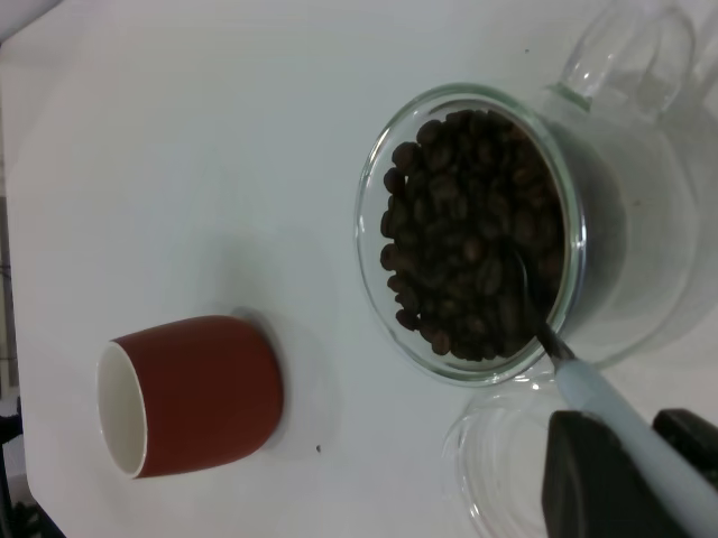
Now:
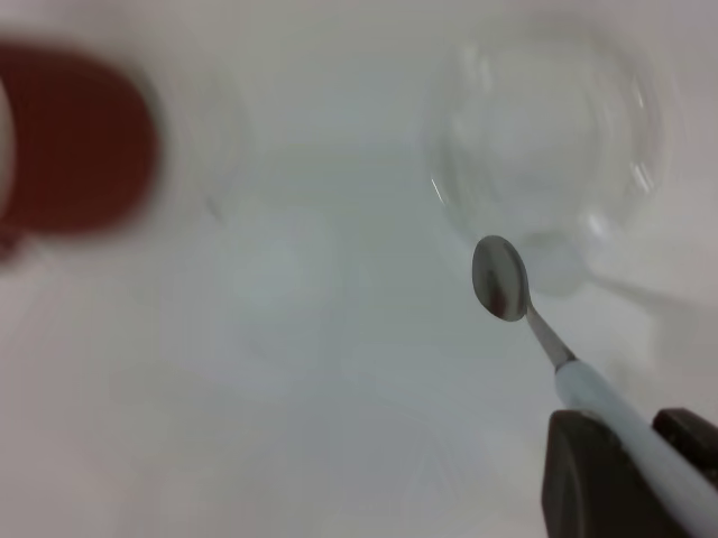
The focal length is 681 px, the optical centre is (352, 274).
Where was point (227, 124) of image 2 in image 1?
[310, 366]
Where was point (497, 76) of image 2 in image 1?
[503, 384]
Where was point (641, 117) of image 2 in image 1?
hidden
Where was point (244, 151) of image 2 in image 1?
[322, 392]
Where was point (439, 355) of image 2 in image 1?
out of view
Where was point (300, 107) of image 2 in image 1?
[357, 366]
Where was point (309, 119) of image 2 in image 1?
[364, 378]
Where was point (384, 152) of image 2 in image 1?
[420, 425]
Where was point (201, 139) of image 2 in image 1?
[295, 372]
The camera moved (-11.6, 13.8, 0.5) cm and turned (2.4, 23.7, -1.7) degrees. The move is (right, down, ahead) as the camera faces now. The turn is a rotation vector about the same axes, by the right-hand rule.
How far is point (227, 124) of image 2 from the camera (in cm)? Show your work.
Same point in image 1: (310, 366)
Lens distortion: small
With the camera's turn undone = (310, 366) rotated by (-2.4, -23.7, 1.7) degrees = (-4, 403)
Shift in y = 403 - 124 = 279 px
Pixels from centre = 403 - 274 = 129 px
Depth = (focal length · move down - pixels from centre · move ahead) / shift = (681 · 13.8 - 129 · 0.5) / 279 = (9397.8 - 64.5) / 279 = 9333.3 / 279 = 33.5 cm
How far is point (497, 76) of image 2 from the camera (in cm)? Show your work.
Same point in image 1: (503, 384)
Lens distortion: small
With the camera's turn undone = (503, 384) rotated by (-2.4, -23.7, 1.7) degrees = (213, 414)
Shift in y = 414 - 76 = 338 px
Pixels from centre = 414 - 274 = 140 px
Depth = (focal length · move down - pixels from centre · move ahead) / shift = (681 · 13.8 - 140 · 0.5) / 338 = (9397.8 - 70) / 338 = 9327.8 / 338 = 27.6 cm
